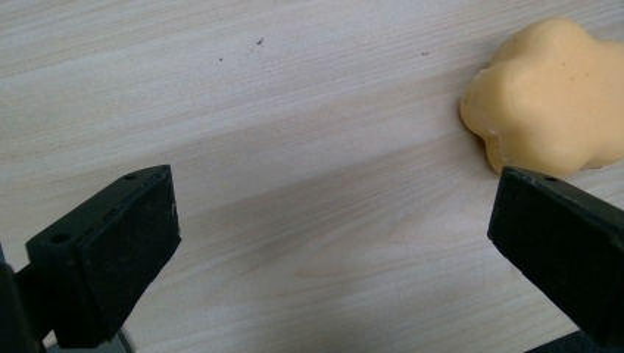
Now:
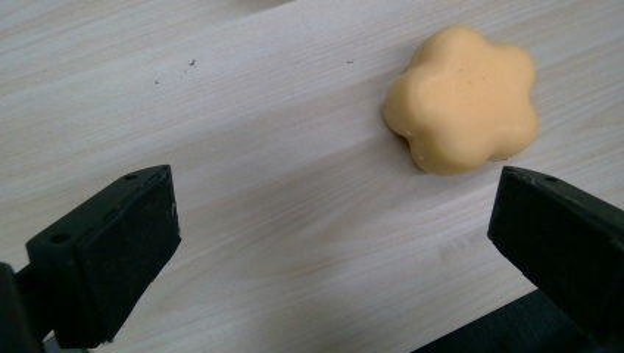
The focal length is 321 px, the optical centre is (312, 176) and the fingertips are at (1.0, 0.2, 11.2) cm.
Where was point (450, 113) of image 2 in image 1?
[548, 110]
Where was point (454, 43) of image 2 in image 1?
[555, 35]
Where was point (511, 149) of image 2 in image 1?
[612, 155]
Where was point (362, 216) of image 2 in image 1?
[429, 219]
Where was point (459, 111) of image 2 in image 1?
[559, 108]
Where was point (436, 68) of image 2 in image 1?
[535, 61]
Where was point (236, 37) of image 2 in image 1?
[307, 18]
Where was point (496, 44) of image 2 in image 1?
[601, 40]
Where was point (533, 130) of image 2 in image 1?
out of view
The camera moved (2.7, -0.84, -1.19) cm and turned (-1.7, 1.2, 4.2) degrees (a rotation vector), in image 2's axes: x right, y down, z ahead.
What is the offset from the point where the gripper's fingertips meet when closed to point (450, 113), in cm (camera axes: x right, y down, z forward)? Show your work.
In image 1: (548, 110)
Lens distortion: small
Without the rotation = (548, 110) rotated by (1.7, -1.2, -4.2) degrees = (534, 84)
Shift in x = 534 − 450 = 84 px
Pixels from centre = 534 − 312 = 222 px
Depth = (focal length × move right − pixels from centre × move ahead) ÷ shift = (321 × 2.7 − 222 × (-1.19)) ÷ 84 = (866.7 − (-264.18)) ÷ 84 = 1130.88 ÷ 84 = 13.5 cm
Right of the camera = (x − centre x) × depth ÷ focal length = (450 − 312) × 13.5 ÷ 321 = 5.8 cm
Down from the camera = (y − centre y) × depth ÷ focal length = (113 − 176) × 13.5 ÷ 321 = -2.6 cm
From the fingertips = (right, down, depth) − fingertips = (5.8, -2.6, 13.5) − (1.0, 0.2, 11.2) = (4.8, -2.8, 2.3) cm
Would the fingertips close on that exact spot? no
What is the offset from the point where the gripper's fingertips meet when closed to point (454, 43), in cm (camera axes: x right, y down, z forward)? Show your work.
In image 1: (555, 35)
Lens distortion: small
Without the rotation = (555, 35) rotated by (1.7, -1.2, -4.2) degrees = (537, 8)
Shift in x = 537 − 454 = 83 px
Pixels from centre = 537 − 312 = 225 px
Depth = (focal length × move right − pixels from centre × move ahead) ÷ shift = (321 × 2.7 − 225 × (-1.19)) ÷ 83 = (866.7 − (-267.75)) ÷ 83 = 1134.45 ÷ 83 = 13.7 cm
Right of the camera = (x − centre x) × depth ÷ focal length = (454 − 312) × 13.7 ÷ 321 = 6.1 cm
Down from the camera = (y − centre y) × depth ÷ focal length = (43 − 176) × 13.7 ÷ 321 = -5.7 cm
From the fingertips = (right, down, depth) − fingertips = (6.1, -5.7, 13.7) − (1.0, 0.2, 11.2) = (5.1, -5.9, 2.5) cm
Would the fingertips close on that exact spot? no
